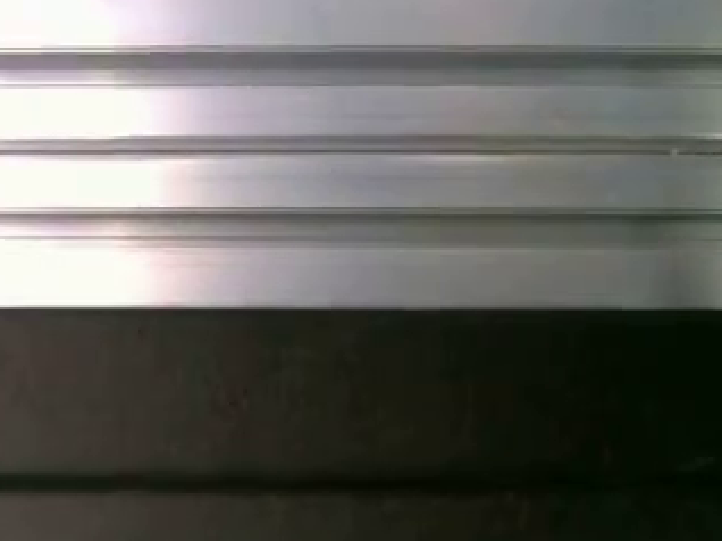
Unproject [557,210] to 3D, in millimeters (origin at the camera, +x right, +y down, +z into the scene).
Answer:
(49, -15, 224)

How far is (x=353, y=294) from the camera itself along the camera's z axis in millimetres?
226

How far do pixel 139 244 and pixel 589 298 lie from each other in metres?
0.11

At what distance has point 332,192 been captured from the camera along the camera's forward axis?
9.01 inches

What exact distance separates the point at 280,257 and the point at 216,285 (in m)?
0.02

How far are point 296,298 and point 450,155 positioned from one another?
5.3 cm

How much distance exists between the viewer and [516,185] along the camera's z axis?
22.5 centimetres

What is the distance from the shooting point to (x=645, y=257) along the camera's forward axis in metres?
0.22

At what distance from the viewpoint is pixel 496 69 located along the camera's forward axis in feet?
0.74

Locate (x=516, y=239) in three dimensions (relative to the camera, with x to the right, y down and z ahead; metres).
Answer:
(0.039, -0.008, 0.225)

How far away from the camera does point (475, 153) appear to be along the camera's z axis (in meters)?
0.23

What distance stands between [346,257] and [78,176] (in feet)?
0.23

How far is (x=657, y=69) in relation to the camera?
0.22 m

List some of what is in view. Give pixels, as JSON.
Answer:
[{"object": "case wall", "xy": [441, 401]}]

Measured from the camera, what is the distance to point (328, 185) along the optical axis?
0.23 meters
